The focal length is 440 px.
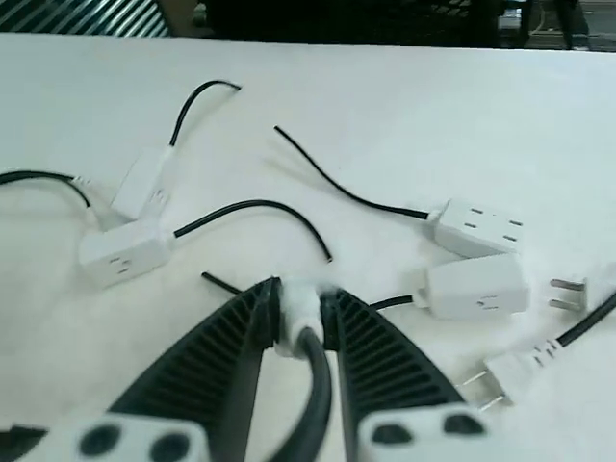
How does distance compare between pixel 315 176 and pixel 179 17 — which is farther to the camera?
pixel 179 17

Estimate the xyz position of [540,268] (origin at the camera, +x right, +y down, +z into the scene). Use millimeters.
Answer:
(135, 25, 250)

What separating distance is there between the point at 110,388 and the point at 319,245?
14.5cm

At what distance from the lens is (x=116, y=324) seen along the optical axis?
0.874 feet

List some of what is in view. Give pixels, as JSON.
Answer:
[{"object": "small white plastic plug", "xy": [296, 322]}]

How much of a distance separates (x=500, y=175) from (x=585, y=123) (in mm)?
74

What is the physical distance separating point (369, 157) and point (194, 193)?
130 mm

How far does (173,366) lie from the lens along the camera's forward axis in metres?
0.093

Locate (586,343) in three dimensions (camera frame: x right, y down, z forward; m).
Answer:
(0.145, 0.061, 0.224)

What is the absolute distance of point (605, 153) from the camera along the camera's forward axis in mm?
282

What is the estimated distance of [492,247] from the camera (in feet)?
0.827

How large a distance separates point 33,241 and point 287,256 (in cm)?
19.4

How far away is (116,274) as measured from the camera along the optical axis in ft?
0.920

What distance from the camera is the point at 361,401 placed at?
0.279 feet

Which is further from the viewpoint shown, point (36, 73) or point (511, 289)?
point (36, 73)

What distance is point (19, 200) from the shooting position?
0.356 meters

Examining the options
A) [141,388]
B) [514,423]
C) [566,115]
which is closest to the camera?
[141,388]

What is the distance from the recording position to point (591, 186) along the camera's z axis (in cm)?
27.1
